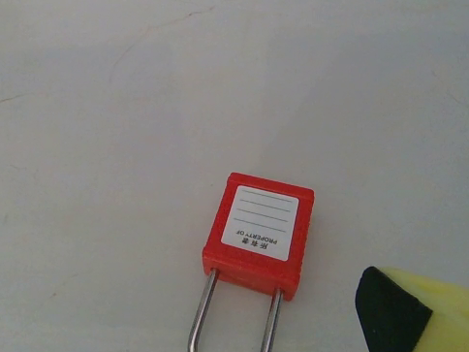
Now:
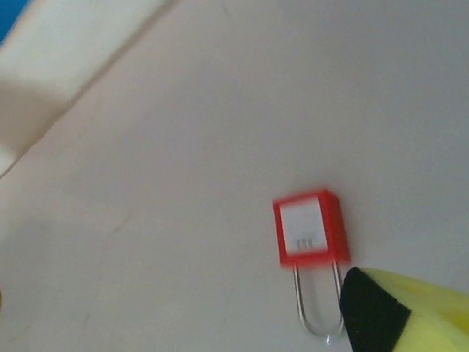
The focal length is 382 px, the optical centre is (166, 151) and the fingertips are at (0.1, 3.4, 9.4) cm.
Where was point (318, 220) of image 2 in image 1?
[288, 222]
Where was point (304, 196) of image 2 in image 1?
[281, 188]
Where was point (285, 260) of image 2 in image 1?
[213, 250]
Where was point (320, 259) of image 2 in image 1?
[266, 271]
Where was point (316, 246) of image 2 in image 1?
[271, 251]
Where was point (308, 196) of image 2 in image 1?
[286, 190]
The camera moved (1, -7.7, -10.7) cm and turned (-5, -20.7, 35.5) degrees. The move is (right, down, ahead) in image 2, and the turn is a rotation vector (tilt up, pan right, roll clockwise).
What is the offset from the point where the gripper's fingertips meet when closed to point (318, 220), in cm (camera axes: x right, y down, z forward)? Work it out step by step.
Match in image 1: (288, 222)
Lens distortion: small
With the camera's turn undone = (288, 222) rotated by (5, 20.7, -35.5) degrees = (472, 52)
Shift in y = 52 - 220 = -168 px
Pixels from centre = 52 - 151 = -99 px
Depth = (focal length * move down - pixels from centre * move ahead) / shift = (382 * (-7.7) - (-99) * (-10.7)) / (-168) = (-2941.4 - 1059.3) / (-168) = -4000.7 / (-168) = 23.8 cm
Right of the camera = (x - centre x) * depth / focal length = (318 - 166) * 23.8 / 382 = 9.5 cm
Down from the camera = (y - centre y) * depth / focal length = (220 - 151) * 23.8 / 382 = 4.3 cm
From the fingertips = (right, down, depth) - fingertips = (9.5, 4.3, 23.8) - (0.1, 3.4, 9.4) = (9.4, 0.9, 14.4) cm
Would the fingertips close on that exact spot? no
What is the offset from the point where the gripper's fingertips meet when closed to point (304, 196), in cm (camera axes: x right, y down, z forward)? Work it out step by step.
Match in image 1: (281, 188)
Lens distortion: small
With the camera's turn undone = (281, 188) rotated by (5, 20.7, -35.5) degrees = (439, 24)
Shift in y = 24 - 196 = -172 px
Pixels from centre = 24 - 151 = -127 px
Depth = (focal length * move down - pixels from centre * move ahead) / shift = (382 * (-7.7) - (-127) * (-10.7)) / (-172) = (-2941.4 - 1358.9) / (-172) = -4300.3 / (-172) = 25.0 cm
Right of the camera = (x - centre x) * depth / focal length = (304 - 166) * 25.0 / 382 = 9.0 cm
Down from the camera = (y - centre y) * depth / focal length = (196 - 151) * 25.0 / 382 = 2.9 cm
From the fingertips = (right, down, depth) - fingertips = (9.0, 2.9, 25.0) - (0.1, 3.4, 9.4) = (8.9, -0.5, 15.6) cm
Would the fingertips close on that exact spot? no
